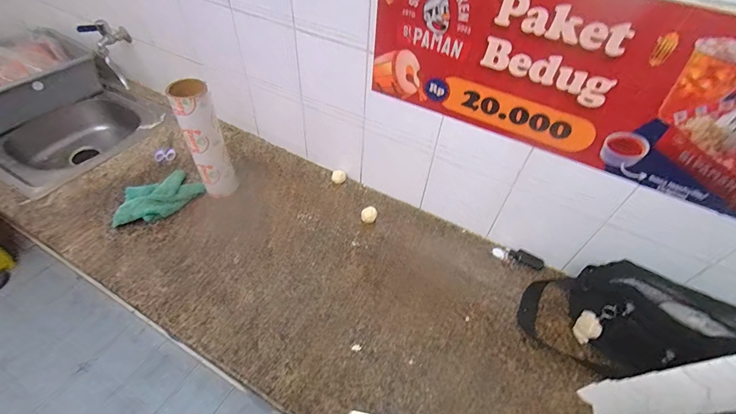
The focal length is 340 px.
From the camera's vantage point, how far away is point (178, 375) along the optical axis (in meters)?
1.48

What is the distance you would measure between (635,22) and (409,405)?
74.6cm

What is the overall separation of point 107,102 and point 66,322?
1.13 metres

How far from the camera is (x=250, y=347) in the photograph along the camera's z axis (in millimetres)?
718

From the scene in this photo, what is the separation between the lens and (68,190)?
0.98 m

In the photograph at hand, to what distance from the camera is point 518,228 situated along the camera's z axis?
87.3 cm

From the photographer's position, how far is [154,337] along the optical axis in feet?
5.05

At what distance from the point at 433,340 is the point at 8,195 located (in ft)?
4.09

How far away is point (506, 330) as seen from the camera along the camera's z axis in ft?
2.53

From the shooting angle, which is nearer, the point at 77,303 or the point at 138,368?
the point at 138,368

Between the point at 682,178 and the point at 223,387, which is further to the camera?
the point at 223,387

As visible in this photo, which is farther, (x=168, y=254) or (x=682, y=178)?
(x=168, y=254)

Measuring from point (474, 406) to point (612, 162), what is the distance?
1.769ft

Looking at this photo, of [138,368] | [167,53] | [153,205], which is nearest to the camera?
[153,205]

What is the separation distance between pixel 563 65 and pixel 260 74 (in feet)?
2.73

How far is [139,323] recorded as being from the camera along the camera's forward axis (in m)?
1.59

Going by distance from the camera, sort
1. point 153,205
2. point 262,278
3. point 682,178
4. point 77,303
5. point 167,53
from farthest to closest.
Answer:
point 77,303, point 167,53, point 153,205, point 262,278, point 682,178

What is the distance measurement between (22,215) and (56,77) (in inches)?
20.86

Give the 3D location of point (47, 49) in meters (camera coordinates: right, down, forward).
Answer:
(-1.084, -0.532, 1.178)

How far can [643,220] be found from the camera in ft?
2.26

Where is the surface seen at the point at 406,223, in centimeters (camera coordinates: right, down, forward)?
(10.8, 4.8, 96.8)

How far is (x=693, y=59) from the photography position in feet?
1.65

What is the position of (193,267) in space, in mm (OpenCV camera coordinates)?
(-429, 151, 842)
